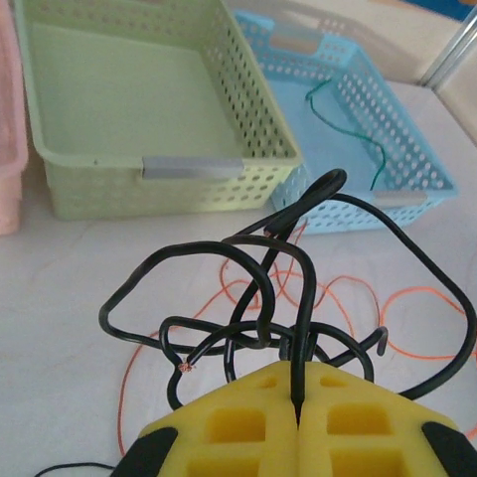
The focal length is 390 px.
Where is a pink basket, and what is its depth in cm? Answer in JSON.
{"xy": [0, 116], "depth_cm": 33.9}
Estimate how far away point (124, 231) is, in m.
0.335
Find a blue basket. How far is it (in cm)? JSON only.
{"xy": [298, 59], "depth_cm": 55.3}
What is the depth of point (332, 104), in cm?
60.0
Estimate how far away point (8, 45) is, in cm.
28.9
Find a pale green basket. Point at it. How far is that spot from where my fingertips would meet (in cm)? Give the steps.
Where the fingertips would meet: pixel (300, 383), depth: about 9.4 cm
Pale green basket: pixel (157, 118), depth: about 42.2 cm
Forward = object depth - fingertip depth = 42.2 - 9.4 = 32.8 cm
Right of the fingertips: about -14.9 cm
Down from the fingertips: about -16.4 cm
Straight-line distance = sqrt(forward^2 + right^2 + down^2) = sqrt(32.8^2 + (-14.9)^2 + (-16.4)^2) = 39.6 cm
